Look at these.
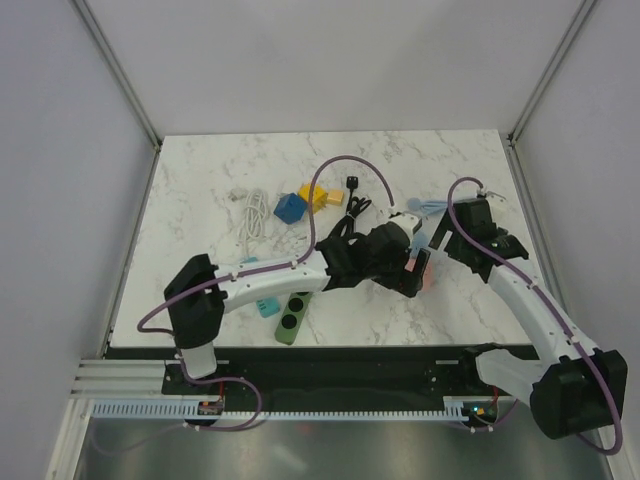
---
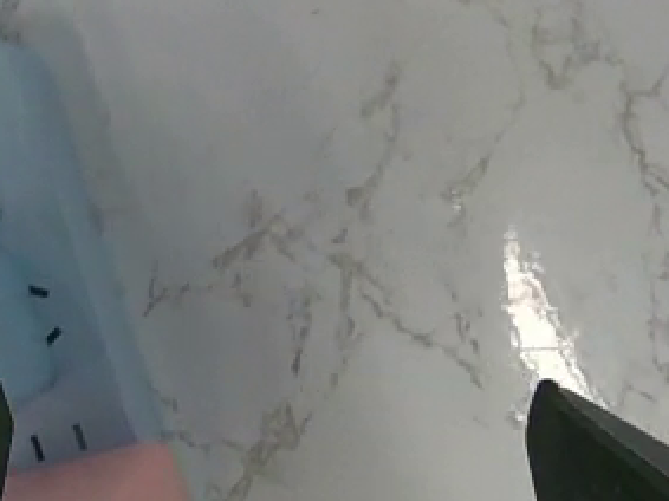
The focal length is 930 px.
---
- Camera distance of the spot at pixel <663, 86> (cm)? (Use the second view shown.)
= 25.5
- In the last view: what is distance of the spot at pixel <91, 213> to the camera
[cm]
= 26.3
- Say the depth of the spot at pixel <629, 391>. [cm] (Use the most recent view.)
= 26.5
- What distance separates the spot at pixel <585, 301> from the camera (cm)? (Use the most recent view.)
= 26.3
